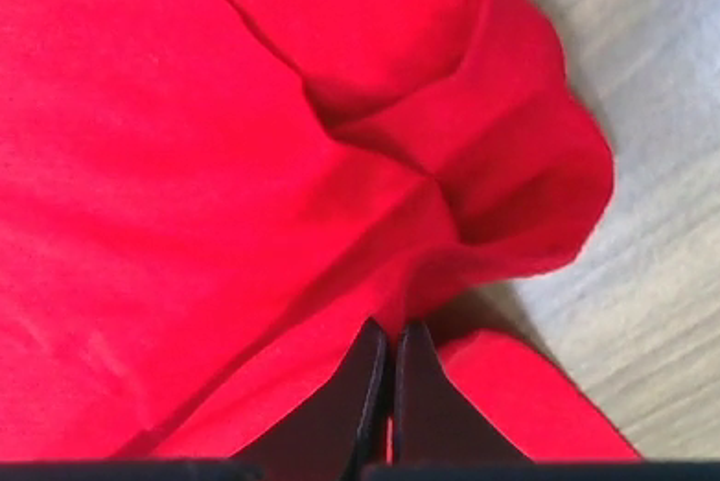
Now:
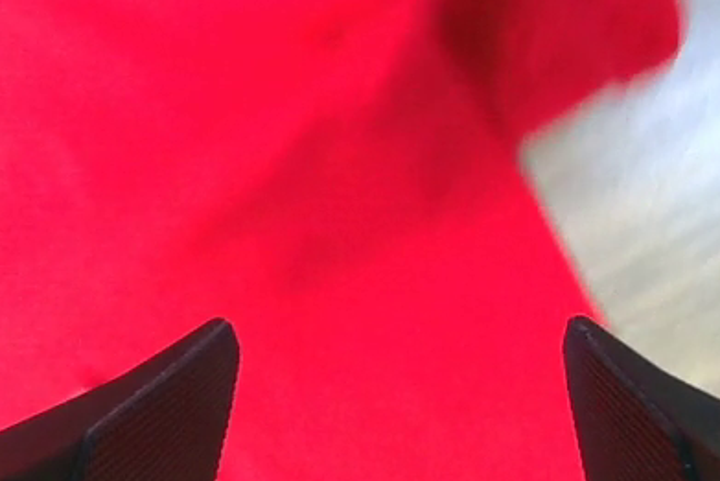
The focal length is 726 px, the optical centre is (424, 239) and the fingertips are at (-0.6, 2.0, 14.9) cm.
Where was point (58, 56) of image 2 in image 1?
[74, 262]
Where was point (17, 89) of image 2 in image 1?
[51, 291]
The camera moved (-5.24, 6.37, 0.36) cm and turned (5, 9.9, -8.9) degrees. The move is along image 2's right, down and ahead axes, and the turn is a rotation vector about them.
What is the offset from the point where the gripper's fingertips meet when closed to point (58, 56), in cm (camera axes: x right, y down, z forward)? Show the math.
Match in image 1: (74, 262)
Lens distortion: small
With the camera's turn undone = (74, 262) rotated by (-5, -9.9, 8.9) degrees = (-102, 260)
Shift in y = 260 − 56 = 204 px
Pixels from centre = 260 − 239 = 21 px
Depth = (focal length × move down − pixels from centre × move ahead) / shift = (726 × 6.37 − 21 × 0.36) / 204 = (4624.62 − 7.56) / 204 = 4617.06 / 204 = 22.6 cm
Right of the camera ≈ -11.6 cm
Down from the camera ≈ -5.8 cm
Offset = (right, down, depth) − fingertips = (-11.6, -5.8, 22.6) − (-0.6, 2.0, 14.9) = (-11.0, -7.8, 7.7) cm
Is that point where the fingertips would close? no
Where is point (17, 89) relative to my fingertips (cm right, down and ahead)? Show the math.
Match in image 1: (51, 291)
Lens distortion: small
With the camera's turn undone = (51, 291) rotated by (-5, -9.9, 8.9) degrees = (-138, 289)
Shift in y = 289 − 89 = 200 px
Pixels from centre = 289 − 239 = 50 px
Depth = (focal length × move down − pixels from centre × move ahead) / shift = (726 × 6.37 − 50 × 0.36) / 200 = (4624.62 − 18) / 200 = 4606.62 / 200 = 23.0 cm
Right of the camera ≈ -13.1 cm
Down from the camera ≈ -4.8 cm
Offset = (right, down, depth) − fingertips = (-13.1, -4.8, 23.0) − (-0.6, 2.0, 14.9) = (-12.5, -6.8, 8.1) cm
Is that point where the fingertips would close? no
